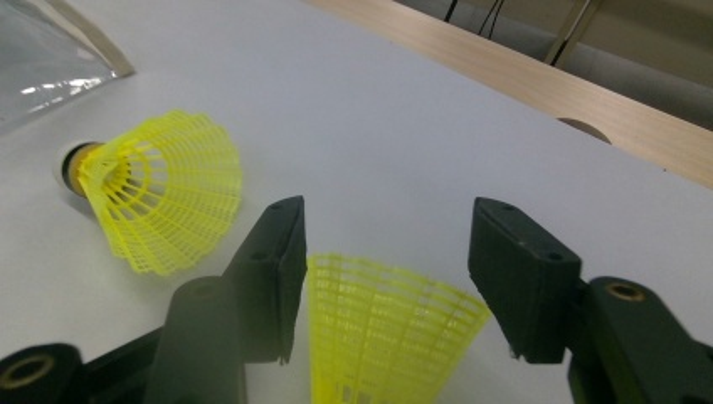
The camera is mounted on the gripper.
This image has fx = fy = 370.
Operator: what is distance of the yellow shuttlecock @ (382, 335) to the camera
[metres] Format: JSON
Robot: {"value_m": 0.106}
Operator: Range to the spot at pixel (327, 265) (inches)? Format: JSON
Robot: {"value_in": 3.8}
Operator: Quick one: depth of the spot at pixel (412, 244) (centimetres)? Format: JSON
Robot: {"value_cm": 17.5}
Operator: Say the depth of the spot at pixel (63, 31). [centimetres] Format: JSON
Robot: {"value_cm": 25.7}
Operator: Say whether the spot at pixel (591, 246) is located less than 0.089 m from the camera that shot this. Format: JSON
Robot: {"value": false}
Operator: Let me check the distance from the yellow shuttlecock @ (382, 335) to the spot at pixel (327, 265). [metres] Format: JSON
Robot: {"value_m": 0.028}
